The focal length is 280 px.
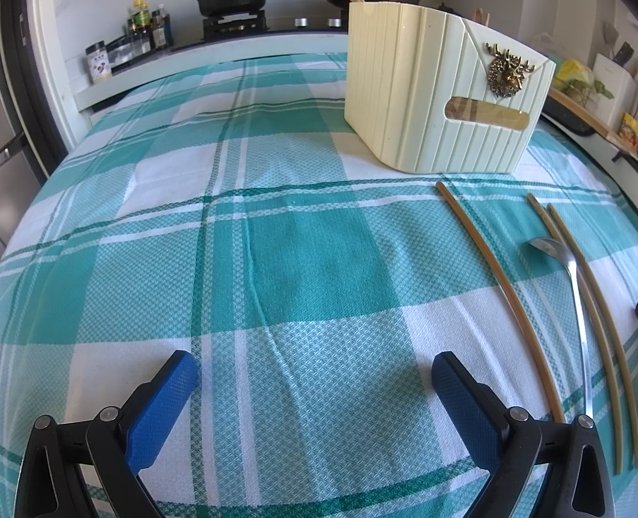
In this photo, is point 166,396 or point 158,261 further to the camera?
point 158,261

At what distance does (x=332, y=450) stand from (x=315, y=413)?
1.6cm

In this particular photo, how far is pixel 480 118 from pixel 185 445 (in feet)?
0.854

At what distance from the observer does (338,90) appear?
0.317 m

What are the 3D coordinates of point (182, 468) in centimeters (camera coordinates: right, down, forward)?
(-5.3, 8.0, 7.5)

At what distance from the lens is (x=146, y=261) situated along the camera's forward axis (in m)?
0.139

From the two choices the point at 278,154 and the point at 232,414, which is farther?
the point at 278,154

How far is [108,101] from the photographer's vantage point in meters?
0.425

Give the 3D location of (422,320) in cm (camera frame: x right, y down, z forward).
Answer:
(4.8, 2.8, 12.0)

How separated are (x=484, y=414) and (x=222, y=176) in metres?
0.203

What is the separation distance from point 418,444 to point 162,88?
0.612 m

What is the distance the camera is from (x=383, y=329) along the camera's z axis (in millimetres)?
117

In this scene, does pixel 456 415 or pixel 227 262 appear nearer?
pixel 456 415

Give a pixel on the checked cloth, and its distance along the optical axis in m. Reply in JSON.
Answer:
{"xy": [297, 265], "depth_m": 0.139}

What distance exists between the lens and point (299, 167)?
194 mm

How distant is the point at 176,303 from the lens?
0.404 feet

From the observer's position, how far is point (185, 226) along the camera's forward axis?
6.13 inches

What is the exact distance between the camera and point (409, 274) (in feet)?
0.452
